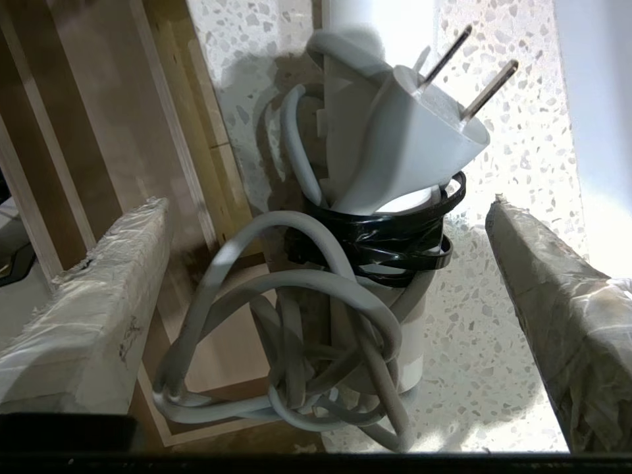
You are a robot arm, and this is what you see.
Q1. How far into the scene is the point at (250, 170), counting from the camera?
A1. Approximately 174mm.

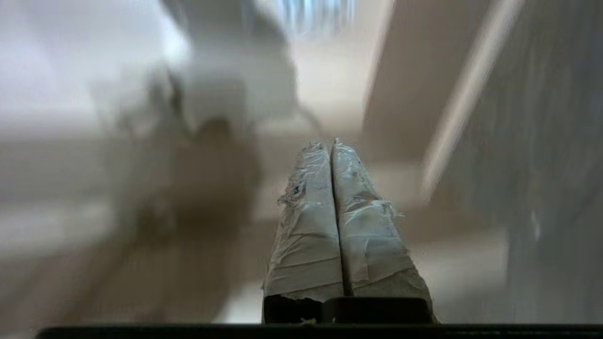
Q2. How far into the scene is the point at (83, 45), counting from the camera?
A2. Approximately 221mm.

